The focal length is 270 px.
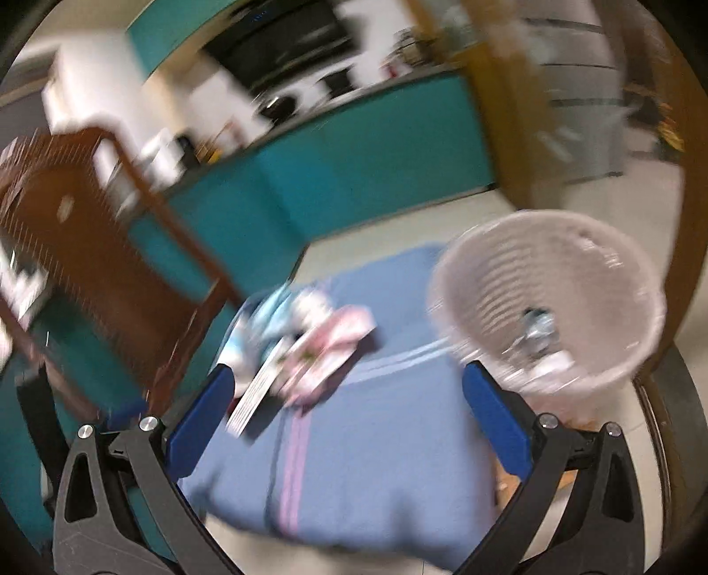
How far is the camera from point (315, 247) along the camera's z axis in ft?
5.748

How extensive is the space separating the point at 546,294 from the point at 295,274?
1.382 m

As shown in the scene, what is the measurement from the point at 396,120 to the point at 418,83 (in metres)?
0.252

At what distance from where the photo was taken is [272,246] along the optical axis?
4.661 feet

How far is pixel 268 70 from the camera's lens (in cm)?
137.4

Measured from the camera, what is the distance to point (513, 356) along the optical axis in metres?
0.369

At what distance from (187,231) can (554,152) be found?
1.049 m

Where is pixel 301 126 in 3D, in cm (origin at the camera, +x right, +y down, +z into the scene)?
(-27.2, -89.1, 130.6)

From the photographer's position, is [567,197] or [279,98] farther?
[279,98]

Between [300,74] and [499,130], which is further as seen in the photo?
[300,74]

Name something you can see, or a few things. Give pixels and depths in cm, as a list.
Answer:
- basket [549,301]: 36.0 cm

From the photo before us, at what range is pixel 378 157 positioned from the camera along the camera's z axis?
1386mm

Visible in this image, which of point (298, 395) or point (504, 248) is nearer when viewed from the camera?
point (298, 395)

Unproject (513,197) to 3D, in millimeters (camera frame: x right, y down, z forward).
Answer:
(848, -464, 1174)

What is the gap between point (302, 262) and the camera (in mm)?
1676

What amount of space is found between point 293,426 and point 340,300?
219 mm

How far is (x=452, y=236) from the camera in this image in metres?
1.231

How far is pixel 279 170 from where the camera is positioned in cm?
148.3
